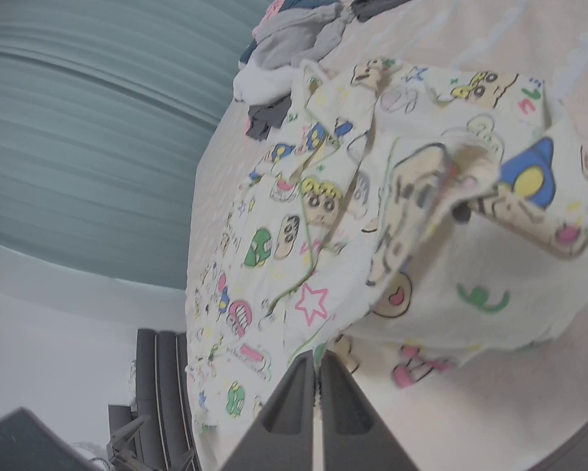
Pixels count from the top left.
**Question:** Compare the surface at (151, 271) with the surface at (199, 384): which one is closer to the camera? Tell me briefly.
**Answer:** The surface at (199, 384), by the look of it.

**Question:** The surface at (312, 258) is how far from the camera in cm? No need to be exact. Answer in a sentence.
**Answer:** It's 17 cm away.

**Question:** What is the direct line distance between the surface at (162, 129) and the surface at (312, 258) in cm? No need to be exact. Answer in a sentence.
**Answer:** I'd say 146 cm.

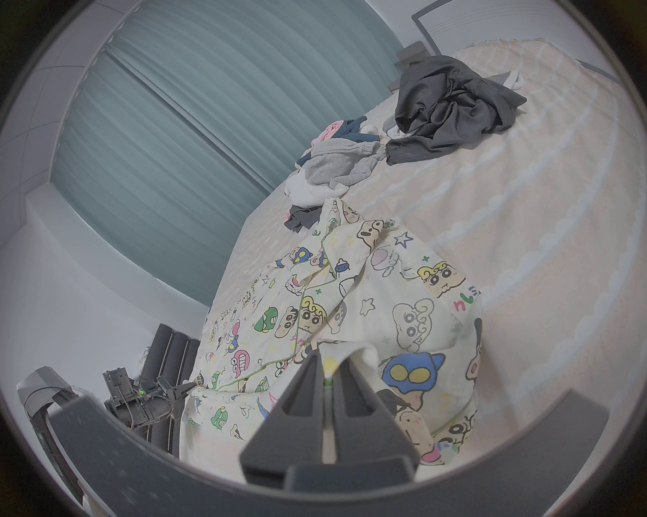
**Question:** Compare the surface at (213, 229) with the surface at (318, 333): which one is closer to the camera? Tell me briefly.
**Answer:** The surface at (318, 333), by the look of it.

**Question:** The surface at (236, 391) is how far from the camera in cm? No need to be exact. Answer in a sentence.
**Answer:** It's 22 cm away.

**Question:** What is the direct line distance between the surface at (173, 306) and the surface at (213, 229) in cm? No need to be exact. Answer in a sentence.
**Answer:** I'd say 102 cm.

